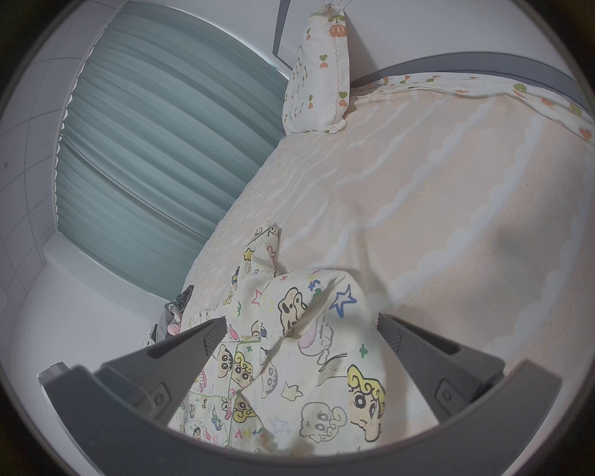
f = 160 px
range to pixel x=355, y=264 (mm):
143
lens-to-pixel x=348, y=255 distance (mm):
154
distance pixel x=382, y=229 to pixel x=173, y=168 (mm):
1683
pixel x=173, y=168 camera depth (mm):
1158
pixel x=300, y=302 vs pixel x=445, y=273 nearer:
pixel x=445, y=273
